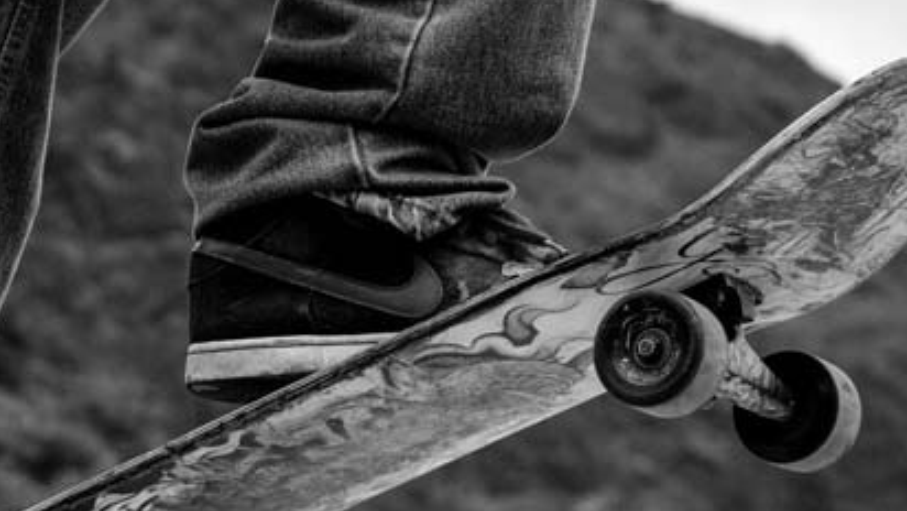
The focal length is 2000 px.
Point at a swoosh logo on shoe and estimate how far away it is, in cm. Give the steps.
Pixel: (340, 287)
Endpoints: (194, 249), (441, 302)
Size in the image = √((441 − 194)² + (302 − 249)²) = 253 px
Actual size ≈ 14.3 cm
Distance = focal length × actual size / size in the image = 2000 × 14.3 / 253 = 113.0 cm
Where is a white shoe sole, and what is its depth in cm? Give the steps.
Pixel: (269, 357)
Endpoints: (183, 371), (390, 338)
Size in the image = √((390 − 183)² + (371 − 338)²) = 210 px
Actual size ≈ 11.9 cm
Distance = focal length × actual size / size in the image = 2000 × 11.9 / 210 = 113.3 cm
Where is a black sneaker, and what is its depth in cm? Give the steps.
Pixel: (331, 285)
Endpoints: (190, 324), (551, 241)
Size in the image = √((551 − 190)² + (324 − 241)²) = 370 px
Actual size ≈ 21.1 cm
Distance = focal length × actual size / size in the image = 2000 × 21.1 / 370 = 114.1 cm
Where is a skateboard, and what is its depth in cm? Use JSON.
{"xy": [450, 408], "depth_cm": 112.3}
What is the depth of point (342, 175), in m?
1.113
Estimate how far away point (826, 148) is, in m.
1.041
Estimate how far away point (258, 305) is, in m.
1.146
